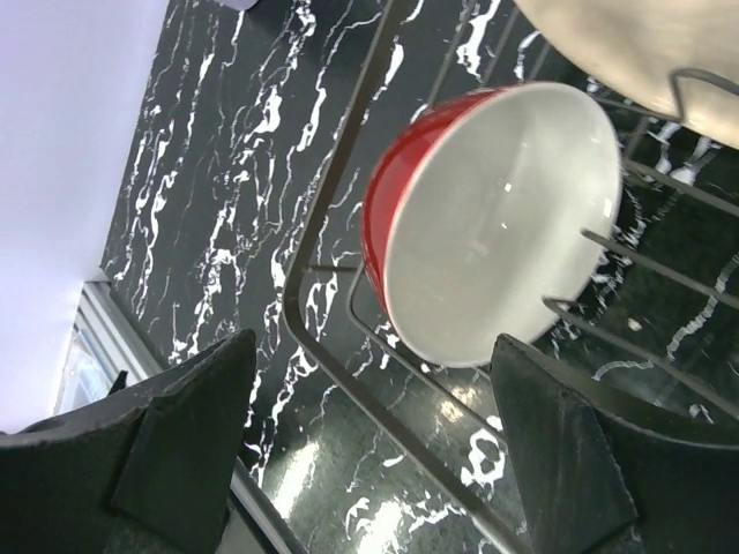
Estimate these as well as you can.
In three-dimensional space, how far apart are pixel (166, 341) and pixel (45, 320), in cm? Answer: Somewhere around 25.2 cm.
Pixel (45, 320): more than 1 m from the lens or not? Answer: No
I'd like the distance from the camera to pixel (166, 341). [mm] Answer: 499 mm, roughly.
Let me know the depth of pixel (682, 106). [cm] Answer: Pixel (682, 106) sits about 18.5 cm away.
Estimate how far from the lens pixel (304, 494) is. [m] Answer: About 0.365 m.
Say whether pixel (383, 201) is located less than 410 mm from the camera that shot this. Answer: Yes
